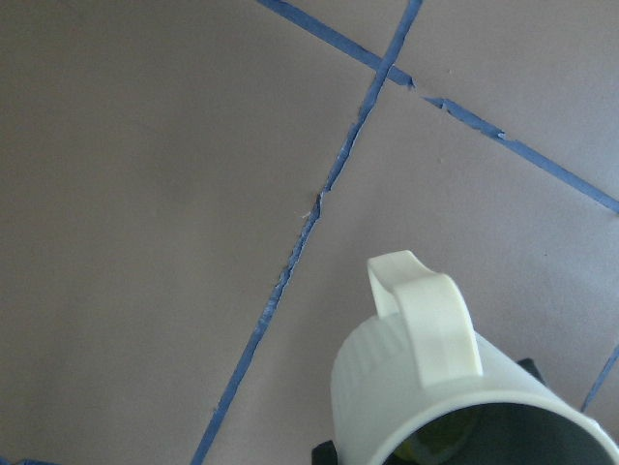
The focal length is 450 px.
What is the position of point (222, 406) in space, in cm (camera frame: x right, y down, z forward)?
(-7.5, 14.7, 38.7)

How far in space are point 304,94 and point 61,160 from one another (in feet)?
0.57

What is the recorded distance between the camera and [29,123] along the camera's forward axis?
0.29 meters

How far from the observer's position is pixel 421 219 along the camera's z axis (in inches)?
15.29

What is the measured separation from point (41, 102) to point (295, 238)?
0.20m

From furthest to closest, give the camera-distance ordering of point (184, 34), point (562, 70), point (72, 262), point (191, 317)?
1. point (562, 70)
2. point (191, 317)
3. point (72, 262)
4. point (184, 34)

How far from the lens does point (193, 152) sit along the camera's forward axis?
1.068ft

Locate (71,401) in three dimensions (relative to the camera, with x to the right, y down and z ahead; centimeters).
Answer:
(-18.7, 13.0, 35.1)

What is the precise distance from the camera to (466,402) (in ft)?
0.58

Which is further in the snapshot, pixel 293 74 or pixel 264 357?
pixel 264 357

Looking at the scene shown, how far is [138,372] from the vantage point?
0.36 metres

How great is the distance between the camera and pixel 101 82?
29.8 centimetres

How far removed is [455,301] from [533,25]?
0.29 m

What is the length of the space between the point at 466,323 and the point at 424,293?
0.87 inches

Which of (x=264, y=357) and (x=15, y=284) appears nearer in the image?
(x=15, y=284)

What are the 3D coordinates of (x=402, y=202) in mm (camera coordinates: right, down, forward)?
(78, -27, 380)

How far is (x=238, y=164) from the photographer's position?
13.22 inches

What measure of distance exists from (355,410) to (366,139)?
0.22 metres

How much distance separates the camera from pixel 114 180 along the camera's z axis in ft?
1.04

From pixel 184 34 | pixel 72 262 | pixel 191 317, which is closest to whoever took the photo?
pixel 184 34

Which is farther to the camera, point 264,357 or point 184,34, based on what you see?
point 264,357

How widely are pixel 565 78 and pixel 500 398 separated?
1.046ft

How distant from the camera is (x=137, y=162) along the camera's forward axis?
318mm
